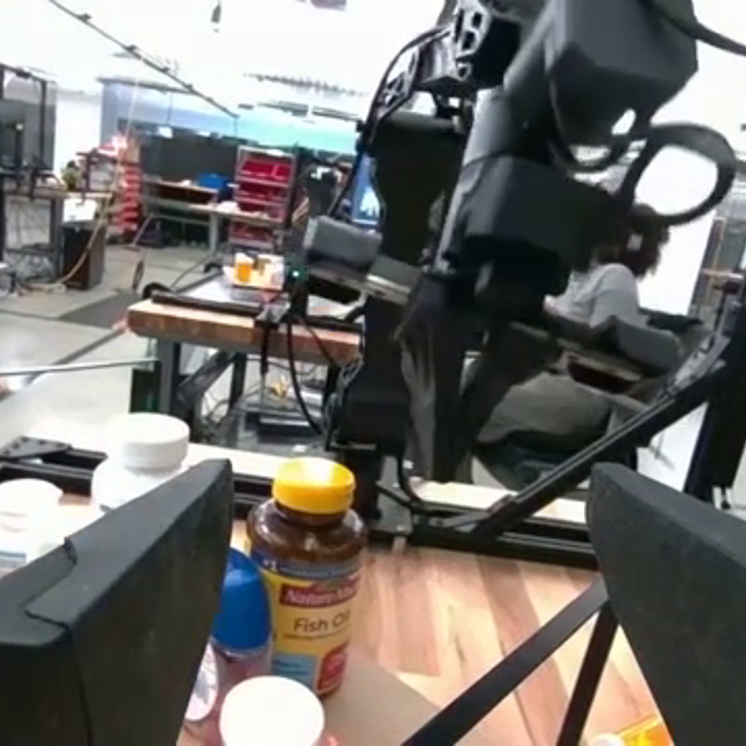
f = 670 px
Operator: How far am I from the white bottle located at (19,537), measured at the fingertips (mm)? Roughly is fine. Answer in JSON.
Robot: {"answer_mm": 400}
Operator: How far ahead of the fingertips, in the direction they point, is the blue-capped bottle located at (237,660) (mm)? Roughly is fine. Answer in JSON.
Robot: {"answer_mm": 190}
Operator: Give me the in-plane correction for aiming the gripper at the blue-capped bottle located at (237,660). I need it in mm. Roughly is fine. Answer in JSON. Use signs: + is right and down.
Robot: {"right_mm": -79, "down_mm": 211}
